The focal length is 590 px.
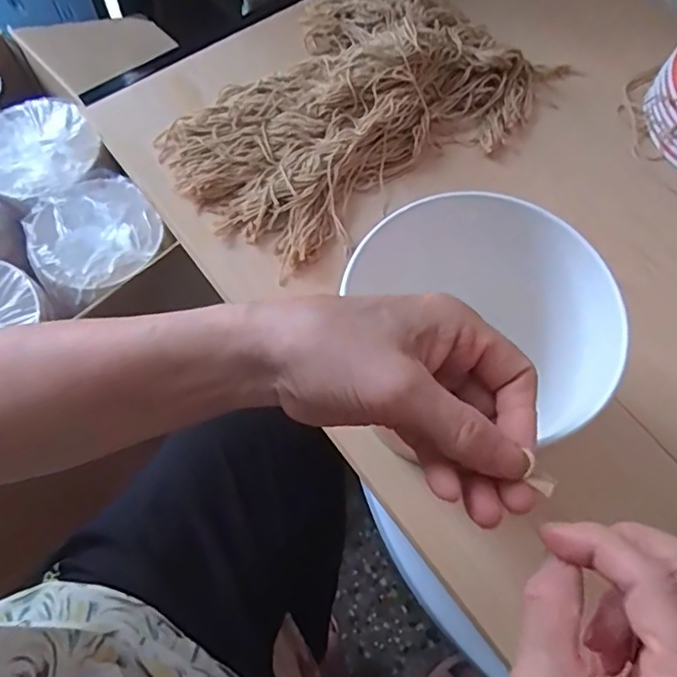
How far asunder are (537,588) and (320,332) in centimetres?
13.5

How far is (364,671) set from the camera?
965 millimetres

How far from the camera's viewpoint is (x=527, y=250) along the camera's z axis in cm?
35.0

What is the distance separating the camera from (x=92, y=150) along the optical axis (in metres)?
0.787

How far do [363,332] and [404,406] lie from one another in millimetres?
35

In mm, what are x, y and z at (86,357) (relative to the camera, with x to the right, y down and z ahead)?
(-123, 9, 288)

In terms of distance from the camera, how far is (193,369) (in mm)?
275

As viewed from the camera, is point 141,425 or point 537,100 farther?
point 537,100

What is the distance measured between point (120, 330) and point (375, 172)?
32.0 cm

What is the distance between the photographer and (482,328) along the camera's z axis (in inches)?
10.38

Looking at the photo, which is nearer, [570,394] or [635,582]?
[635,582]

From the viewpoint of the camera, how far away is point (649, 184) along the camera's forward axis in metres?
0.562

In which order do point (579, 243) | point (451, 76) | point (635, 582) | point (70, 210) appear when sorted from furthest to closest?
point (70, 210)
point (451, 76)
point (579, 243)
point (635, 582)

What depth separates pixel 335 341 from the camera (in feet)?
0.802

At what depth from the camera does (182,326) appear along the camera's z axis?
0.276 meters

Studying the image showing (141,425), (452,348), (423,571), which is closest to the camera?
(452,348)

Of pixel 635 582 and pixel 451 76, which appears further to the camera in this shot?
pixel 451 76

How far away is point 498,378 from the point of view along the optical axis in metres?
0.269

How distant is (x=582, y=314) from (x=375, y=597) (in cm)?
80.3

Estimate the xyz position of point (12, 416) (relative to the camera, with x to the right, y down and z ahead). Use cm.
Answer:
(-16.4, 3.9, 29.6)

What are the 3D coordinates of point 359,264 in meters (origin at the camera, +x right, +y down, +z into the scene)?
(0.012, -0.044, 0.351)

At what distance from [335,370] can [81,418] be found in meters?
0.144

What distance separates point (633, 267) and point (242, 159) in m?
0.364
